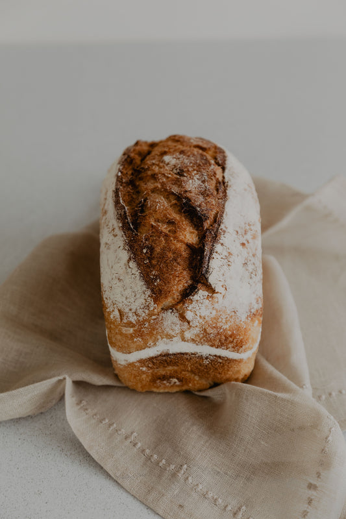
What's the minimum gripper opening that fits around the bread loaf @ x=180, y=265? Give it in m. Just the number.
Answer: 0.112
